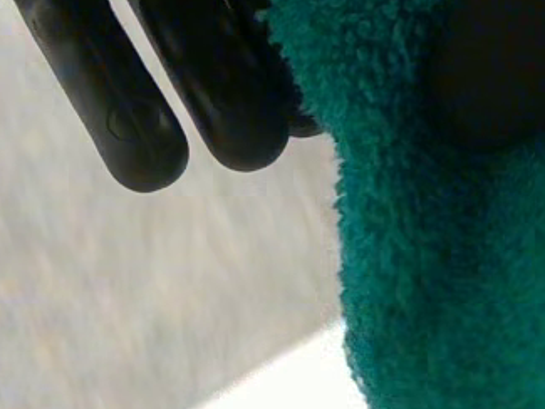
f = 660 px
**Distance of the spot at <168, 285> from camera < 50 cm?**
no

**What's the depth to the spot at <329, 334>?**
about 74.7 cm

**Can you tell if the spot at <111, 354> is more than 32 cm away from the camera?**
yes

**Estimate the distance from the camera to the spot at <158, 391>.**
about 72.9 cm

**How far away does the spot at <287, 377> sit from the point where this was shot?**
about 69.8 cm

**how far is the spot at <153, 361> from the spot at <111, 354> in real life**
about 4.4 cm

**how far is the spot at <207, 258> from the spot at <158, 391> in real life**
about 15.2 cm

